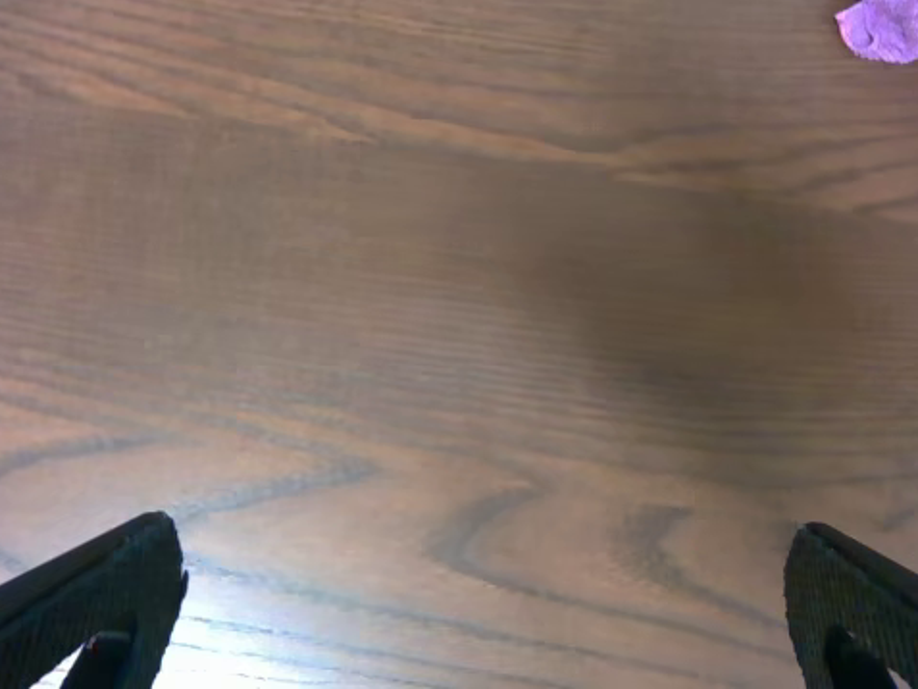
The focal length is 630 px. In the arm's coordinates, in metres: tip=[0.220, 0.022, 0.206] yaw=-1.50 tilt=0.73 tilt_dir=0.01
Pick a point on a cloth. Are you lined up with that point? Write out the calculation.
Cloth: at (895, 25)
Spot straight below the gripper: (451, 542)
Gap right in the picture ≈ 0.265 m
Gap up in the picture ≈ 0.303 m
Picture right, in the arm's axes = (cos(yaw), sin(yaw)) = (cos(-1.50), sin(-1.50)) = (0.071, -0.997)
Picture up, in the arm's axes = (-sin(yaw), cos(yaw)) = (0.997, 0.071)
Move = gap right * picture right + gap up * picture up = 0.265 * (0.071, -0.997) + 0.303 * (0.997, 0.071) = (0.321, -0.243) m
Goal = tip + move = (0.220, 0.022) + (0.321, -0.243) = (0.541, -0.221) m
Distance to move = sqrt(0.321^2 + (-0.243)^2) = 0.403 m
Lined up (within 0.02 m)? 0.403 >= 0.02, so no
